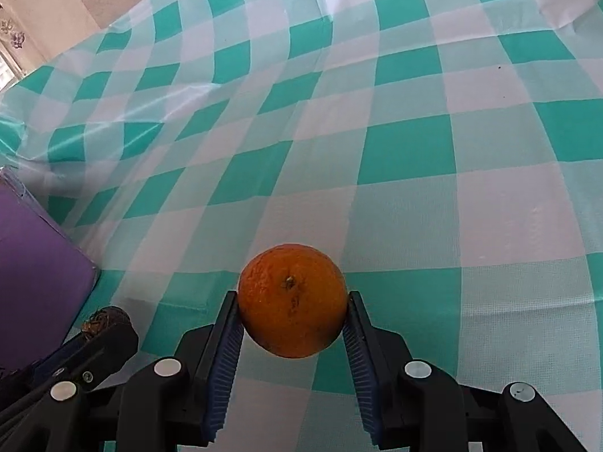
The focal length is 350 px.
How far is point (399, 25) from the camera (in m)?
0.318
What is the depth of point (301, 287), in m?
0.105
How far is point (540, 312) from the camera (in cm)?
10.7
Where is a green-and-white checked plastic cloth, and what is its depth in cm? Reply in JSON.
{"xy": [482, 88], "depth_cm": 20.7}
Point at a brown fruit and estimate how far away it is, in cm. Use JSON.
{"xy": [292, 297], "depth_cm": 10.4}
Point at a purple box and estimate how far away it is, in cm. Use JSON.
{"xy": [4, 291], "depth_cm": 18.7}
